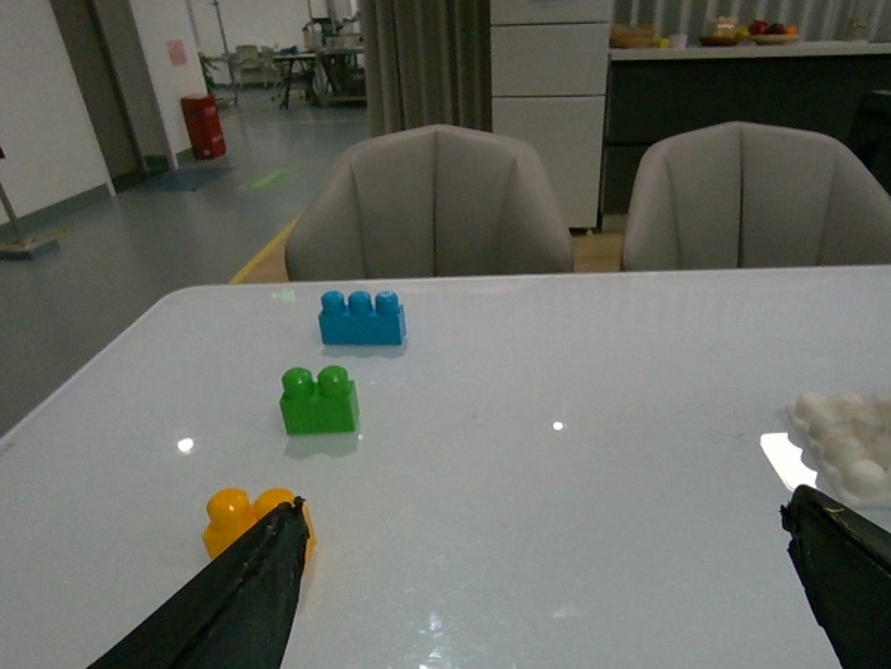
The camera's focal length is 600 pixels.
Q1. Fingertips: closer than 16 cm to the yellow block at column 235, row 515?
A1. no

